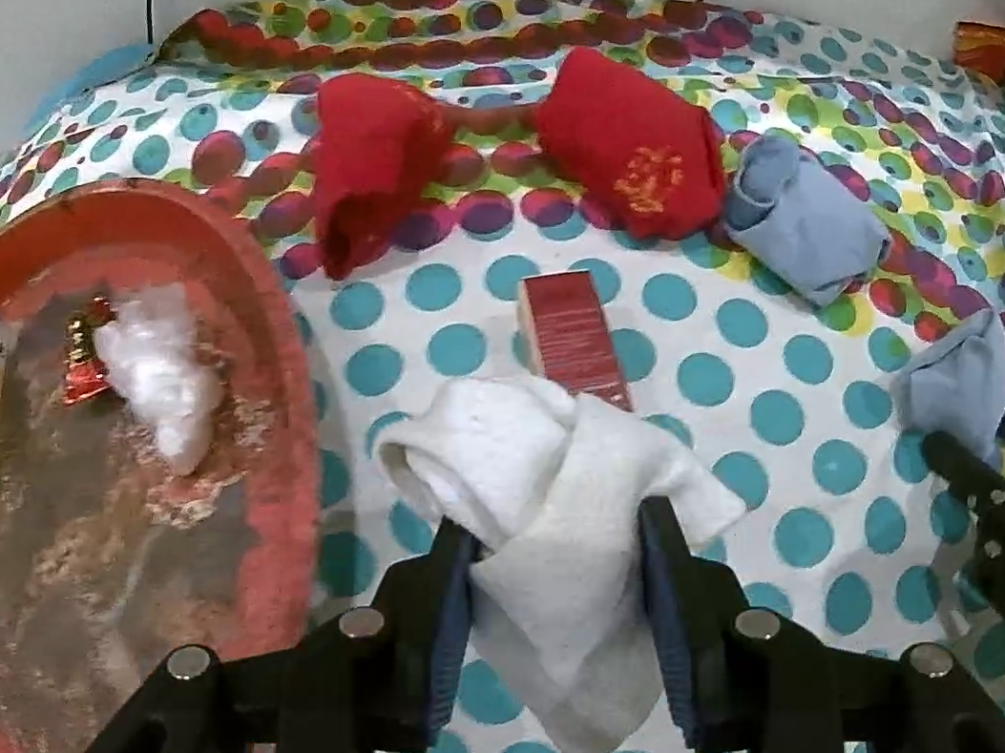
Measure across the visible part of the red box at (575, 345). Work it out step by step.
Real span ≈ 3.0 cm
Opposite edges: (529, 359), (610, 335)
Span in the image = sqrt((610 - 529)^2 + (359 - 335)^2) = 84 px
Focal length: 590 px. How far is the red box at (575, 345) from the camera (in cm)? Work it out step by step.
Depth = focal length * real span / span in the image = 590 * 3.0 / 84 = 21.1 cm
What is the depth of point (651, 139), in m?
0.237
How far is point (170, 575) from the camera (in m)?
0.181
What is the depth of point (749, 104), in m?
0.308
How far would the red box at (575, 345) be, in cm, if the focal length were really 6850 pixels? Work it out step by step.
Depth = focal length * real span / span in the image = 6850 * 3.0 / 84 = 244.6 cm
